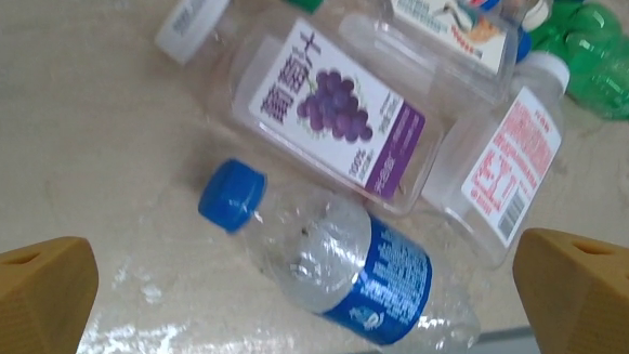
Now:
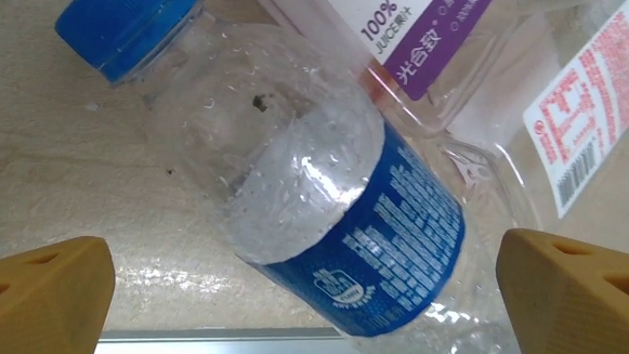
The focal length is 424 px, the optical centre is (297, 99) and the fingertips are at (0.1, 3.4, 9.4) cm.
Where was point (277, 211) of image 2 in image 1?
[323, 283]
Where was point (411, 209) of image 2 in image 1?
[394, 266]
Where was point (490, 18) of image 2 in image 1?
[426, 136]
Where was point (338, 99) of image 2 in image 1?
[342, 219]
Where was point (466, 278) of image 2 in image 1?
[436, 299]
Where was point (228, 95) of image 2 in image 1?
[288, 230]
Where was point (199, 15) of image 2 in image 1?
[265, 190]
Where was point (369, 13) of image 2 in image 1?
[351, 161]
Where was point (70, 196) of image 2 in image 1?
[207, 294]
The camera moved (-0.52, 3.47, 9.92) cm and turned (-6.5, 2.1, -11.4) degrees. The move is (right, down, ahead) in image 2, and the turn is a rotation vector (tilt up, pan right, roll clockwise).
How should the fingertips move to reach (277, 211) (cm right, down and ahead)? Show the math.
Match in image 1: (323, 283)
Lens distortion: small, but the parallax is too slight for a reliable depth
Estimated depth ≈ 9.5 cm
Right of the camera = (x − centre x) × depth / focal length = (277 − 297) × 9.5 / 424 = -0.4 cm
Down from the camera = (y − centre y) × depth / focal length = (211 − 99) × 9.5 / 424 = 2.5 cm
Offset = (right, down, depth) − fingertips = (-0.4, 2.5, 9.5) − (0.1, 3.4, 9.4) = (-0.5, -0.9, 0.1) cm
Between the fingers? maybe
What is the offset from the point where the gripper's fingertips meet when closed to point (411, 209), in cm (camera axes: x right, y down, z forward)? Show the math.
Match in image 1: (394, 266)
Lens distortion: small
Without the rotation = (394, 266) rotated by (6.5, -2.1, 11.4) degrees = (346, 225)
Parallax in x = 346 − 411 = -65 px
Pixels from centre = 346 − 297 = 49 px
Depth = (focal length × move right − pixels from centre × move ahead) / parallax = (424 × (-0.52) − 49 × 9.92) / (-65) = (-220.48 − 486.08) / (-65) = -706.56 / (-65) = 10.9 cm
Right of the camera = (x − centre x) × depth / focal length = (411 − 297) × 10.9 / 424 = 2.9 cm
Down from the camera = (y − centre y) × depth / focal length = (209 − 99) × 10.9 / 424 = 2.8 cm
Offset = (right, down, depth) − fingertips = (2.9, 2.8, 10.9) − (0.1, 3.4, 9.4) = (2.8, -0.6, 1.5) cm
Between the fingers? no
